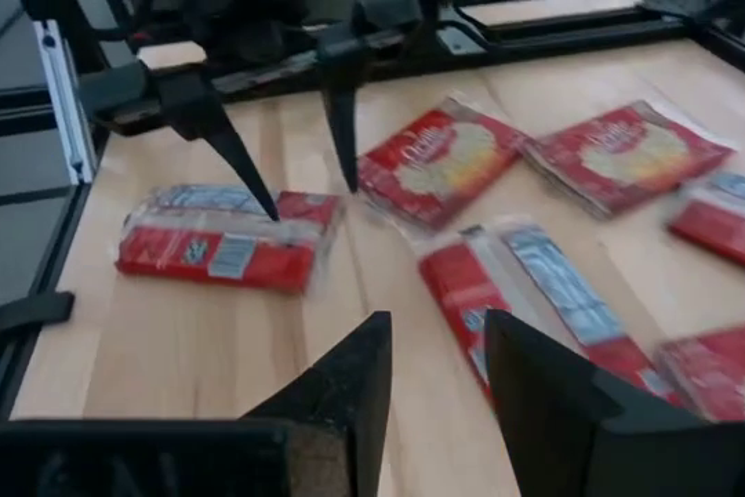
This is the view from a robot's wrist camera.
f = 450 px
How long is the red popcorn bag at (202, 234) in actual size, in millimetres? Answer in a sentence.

The physical length of the red popcorn bag at (202, 234) comes to roughly 167 mm.

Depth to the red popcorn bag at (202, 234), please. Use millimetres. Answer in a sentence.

The distance from the camera to the red popcorn bag at (202, 234) comes out to 345 mm.

